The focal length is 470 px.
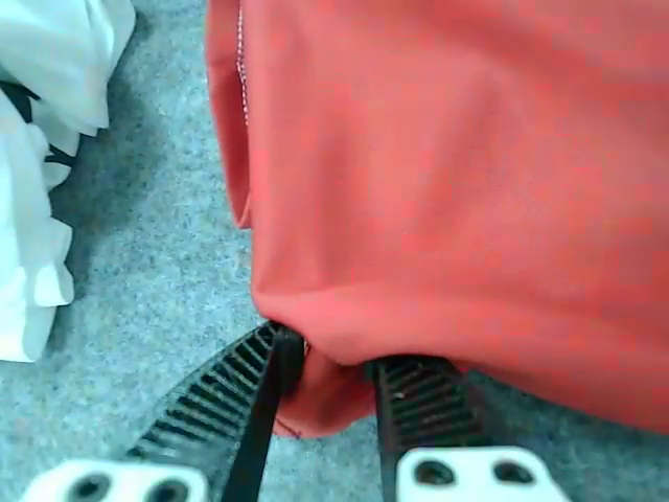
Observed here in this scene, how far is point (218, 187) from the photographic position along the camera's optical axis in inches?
6.45

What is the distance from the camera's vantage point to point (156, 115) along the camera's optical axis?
17.7cm

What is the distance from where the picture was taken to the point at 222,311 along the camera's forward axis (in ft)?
0.515

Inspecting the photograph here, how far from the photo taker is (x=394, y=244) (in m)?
0.116

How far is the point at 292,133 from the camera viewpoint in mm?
124

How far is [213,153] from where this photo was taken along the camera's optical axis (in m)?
0.167

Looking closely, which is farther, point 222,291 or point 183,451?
point 222,291

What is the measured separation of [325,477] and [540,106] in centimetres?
11.5

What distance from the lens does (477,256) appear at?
111 millimetres

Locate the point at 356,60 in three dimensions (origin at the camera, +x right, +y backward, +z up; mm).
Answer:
(9, -124, 49)

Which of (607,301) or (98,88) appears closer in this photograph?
(607,301)

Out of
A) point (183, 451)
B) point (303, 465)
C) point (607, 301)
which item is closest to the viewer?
point (183, 451)

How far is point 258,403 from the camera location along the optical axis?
0.097 meters

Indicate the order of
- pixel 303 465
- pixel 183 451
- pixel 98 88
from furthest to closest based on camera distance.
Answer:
pixel 98 88 > pixel 303 465 > pixel 183 451

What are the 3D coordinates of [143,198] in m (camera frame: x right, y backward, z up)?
(-0.065, -0.174, 0.018)

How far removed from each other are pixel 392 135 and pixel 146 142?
101mm

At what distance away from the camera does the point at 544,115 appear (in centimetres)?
11.1

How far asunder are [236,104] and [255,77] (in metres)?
0.022

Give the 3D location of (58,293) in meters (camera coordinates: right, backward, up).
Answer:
(-0.094, -0.170, -0.016)

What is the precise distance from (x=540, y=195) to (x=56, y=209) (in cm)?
17.2

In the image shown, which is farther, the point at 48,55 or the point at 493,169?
the point at 48,55

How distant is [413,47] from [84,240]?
0.446ft

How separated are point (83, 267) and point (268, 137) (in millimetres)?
99
